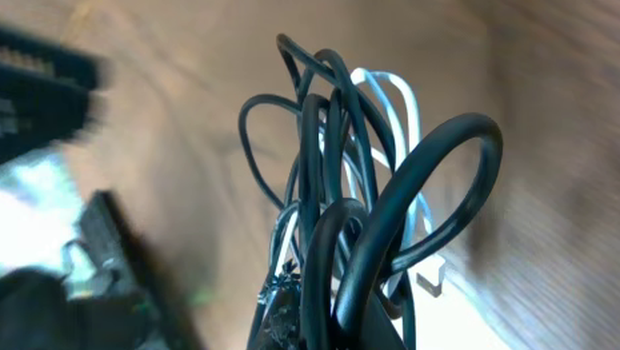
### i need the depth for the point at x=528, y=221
about 27 cm

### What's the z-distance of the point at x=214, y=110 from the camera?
about 48 cm

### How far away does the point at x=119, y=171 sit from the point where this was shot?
about 58 cm

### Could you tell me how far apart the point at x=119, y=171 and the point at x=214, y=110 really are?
about 19 cm

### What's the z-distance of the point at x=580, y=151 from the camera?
about 26 cm

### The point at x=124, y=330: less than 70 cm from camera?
yes

